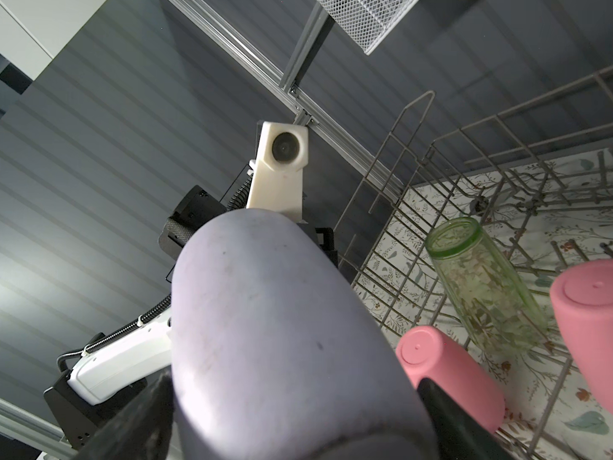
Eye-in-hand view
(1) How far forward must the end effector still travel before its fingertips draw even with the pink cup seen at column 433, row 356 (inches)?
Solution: 5.6 in
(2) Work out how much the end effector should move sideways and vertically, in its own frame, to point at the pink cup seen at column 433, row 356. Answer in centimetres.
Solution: right by 14.7 cm, then down by 15.4 cm
